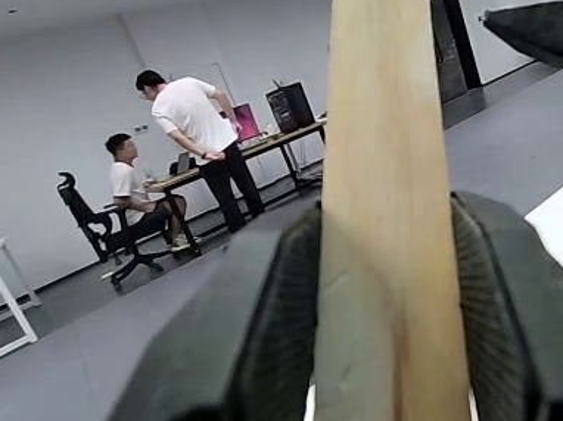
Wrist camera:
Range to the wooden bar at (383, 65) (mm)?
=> 103
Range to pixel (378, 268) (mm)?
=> 85
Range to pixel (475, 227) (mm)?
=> 73
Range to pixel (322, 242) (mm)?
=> 89
